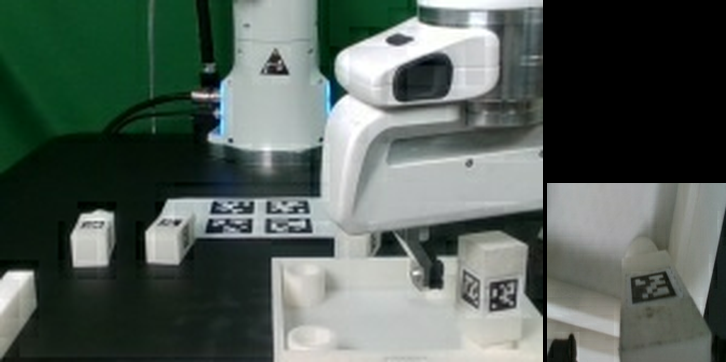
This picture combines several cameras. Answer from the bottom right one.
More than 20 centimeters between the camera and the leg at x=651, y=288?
no

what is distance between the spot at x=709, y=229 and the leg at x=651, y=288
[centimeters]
roughly 6 centimeters

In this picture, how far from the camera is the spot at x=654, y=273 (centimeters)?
roughly 10 centimeters

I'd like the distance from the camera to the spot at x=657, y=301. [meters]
roughly 0.08 meters

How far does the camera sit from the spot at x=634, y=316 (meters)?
roughly 0.07 meters

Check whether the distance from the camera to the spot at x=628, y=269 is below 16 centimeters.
yes

